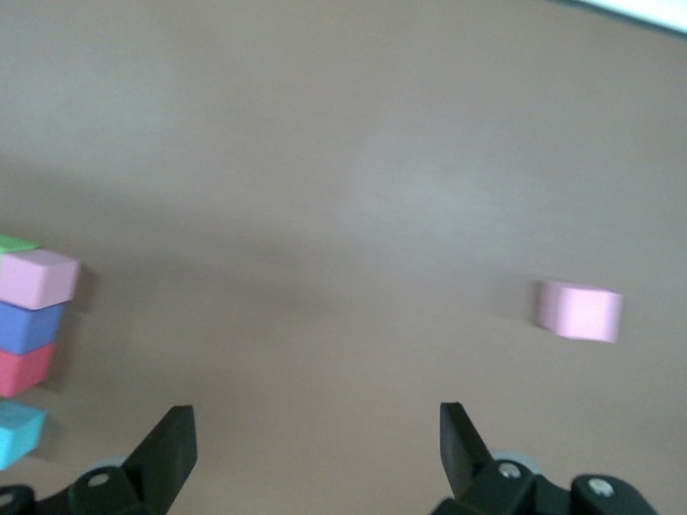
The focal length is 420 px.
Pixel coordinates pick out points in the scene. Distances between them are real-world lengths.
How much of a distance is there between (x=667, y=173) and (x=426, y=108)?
0.330m

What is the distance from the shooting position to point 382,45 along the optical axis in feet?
1.779

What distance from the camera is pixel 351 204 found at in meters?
0.565

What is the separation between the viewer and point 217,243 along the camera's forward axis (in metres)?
0.577

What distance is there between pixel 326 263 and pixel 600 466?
1.596ft

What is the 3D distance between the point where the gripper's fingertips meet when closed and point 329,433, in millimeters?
477

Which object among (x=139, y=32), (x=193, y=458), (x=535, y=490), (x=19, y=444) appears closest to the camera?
(x=535, y=490)

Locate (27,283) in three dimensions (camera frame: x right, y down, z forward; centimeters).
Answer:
(-40.6, 3.1, 52.4)

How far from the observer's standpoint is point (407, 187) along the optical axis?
0.560 m

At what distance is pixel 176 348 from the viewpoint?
1.953 feet

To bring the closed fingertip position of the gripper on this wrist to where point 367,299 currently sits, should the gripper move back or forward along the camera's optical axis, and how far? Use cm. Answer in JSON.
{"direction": "forward", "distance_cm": 41.4}

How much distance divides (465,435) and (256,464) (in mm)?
571

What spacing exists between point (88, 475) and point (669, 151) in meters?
0.686

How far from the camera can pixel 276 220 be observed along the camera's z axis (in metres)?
0.571

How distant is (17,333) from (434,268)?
55.3 cm

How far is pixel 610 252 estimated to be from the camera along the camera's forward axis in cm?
55.8

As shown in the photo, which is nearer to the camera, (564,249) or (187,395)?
(564,249)

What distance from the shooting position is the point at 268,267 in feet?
1.897

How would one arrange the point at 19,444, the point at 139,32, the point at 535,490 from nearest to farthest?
the point at 535,490 < the point at 139,32 < the point at 19,444

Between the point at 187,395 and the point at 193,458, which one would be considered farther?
the point at 187,395

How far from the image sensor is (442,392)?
586 millimetres

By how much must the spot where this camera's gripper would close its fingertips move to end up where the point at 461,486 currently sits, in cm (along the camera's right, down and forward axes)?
(4.5, 0.7, -4.2)

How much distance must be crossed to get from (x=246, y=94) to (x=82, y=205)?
280 mm

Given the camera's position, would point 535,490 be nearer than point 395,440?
Yes

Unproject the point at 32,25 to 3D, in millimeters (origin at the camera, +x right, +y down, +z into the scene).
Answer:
(-423, -316, 557)

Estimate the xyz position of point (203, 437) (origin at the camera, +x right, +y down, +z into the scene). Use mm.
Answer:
(-210, 262, 608)

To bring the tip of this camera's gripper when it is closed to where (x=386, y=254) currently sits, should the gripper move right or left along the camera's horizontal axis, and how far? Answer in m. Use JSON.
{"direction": "right", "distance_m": 0.067}
